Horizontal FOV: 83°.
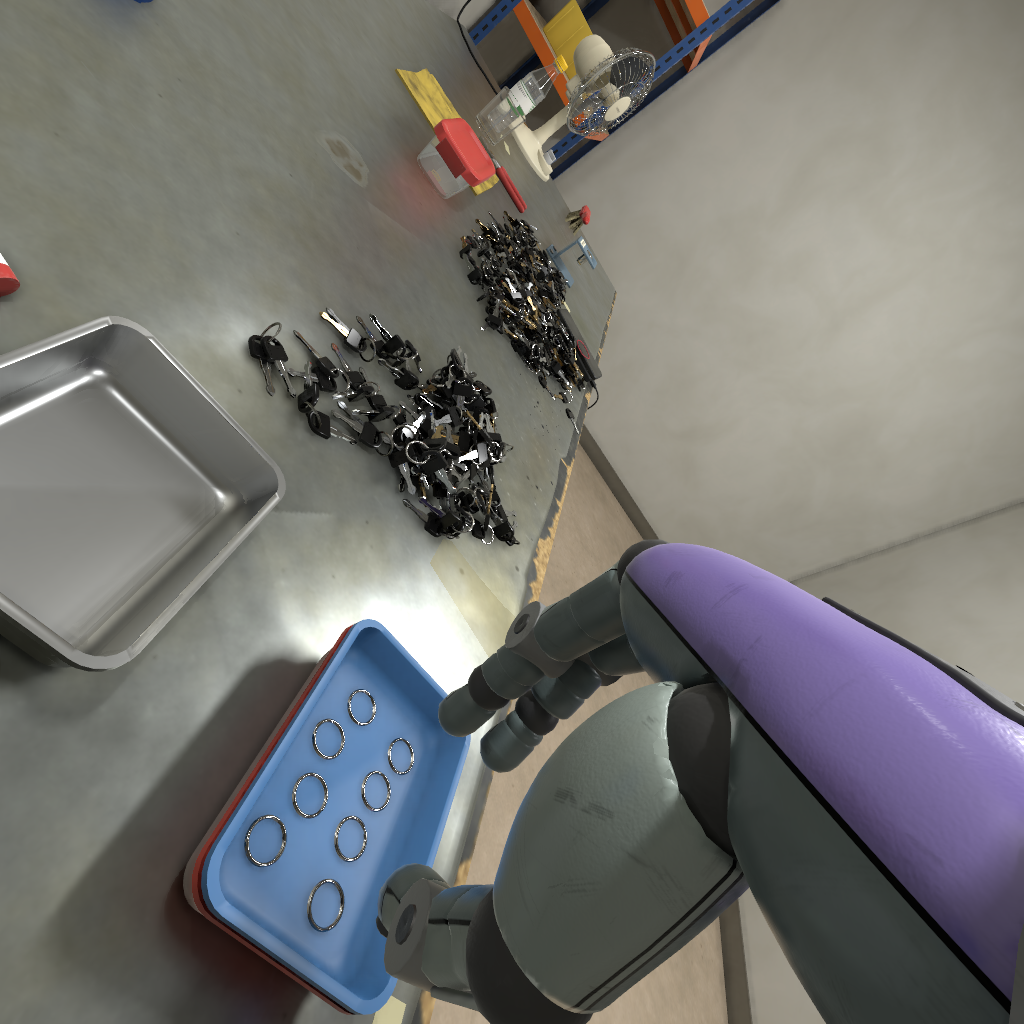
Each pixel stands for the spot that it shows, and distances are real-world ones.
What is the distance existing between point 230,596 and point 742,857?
1.075ft

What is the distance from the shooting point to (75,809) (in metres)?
0.237

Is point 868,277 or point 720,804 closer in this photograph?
point 720,804

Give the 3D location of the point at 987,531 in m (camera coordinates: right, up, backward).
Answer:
(2.599, -0.107, -3.157)

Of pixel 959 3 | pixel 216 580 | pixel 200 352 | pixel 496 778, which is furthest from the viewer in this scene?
pixel 959 3

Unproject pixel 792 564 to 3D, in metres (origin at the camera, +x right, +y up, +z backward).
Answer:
(1.781, -0.333, -3.669)

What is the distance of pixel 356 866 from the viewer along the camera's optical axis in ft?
1.012

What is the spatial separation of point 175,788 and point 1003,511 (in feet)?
13.478

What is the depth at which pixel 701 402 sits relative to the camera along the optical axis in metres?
3.251

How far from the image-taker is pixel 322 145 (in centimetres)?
65.5

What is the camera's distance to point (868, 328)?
2887 mm

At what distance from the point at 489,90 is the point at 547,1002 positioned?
1.977 meters

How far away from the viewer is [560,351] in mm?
1080

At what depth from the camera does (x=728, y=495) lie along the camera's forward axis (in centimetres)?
351.2

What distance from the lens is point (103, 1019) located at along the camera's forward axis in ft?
0.716

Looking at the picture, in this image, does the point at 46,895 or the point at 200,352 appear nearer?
the point at 46,895

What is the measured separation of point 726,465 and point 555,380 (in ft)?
8.806

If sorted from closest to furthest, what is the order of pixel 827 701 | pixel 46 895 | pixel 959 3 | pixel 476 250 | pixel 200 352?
pixel 827 701 < pixel 46 895 < pixel 200 352 < pixel 476 250 < pixel 959 3

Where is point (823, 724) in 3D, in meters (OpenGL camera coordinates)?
(0.034, -0.023, -0.063)

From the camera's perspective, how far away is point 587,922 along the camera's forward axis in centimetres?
7.7

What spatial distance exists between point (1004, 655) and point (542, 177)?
2821 millimetres

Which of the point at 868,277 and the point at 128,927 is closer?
the point at 128,927

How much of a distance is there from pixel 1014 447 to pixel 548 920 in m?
3.983
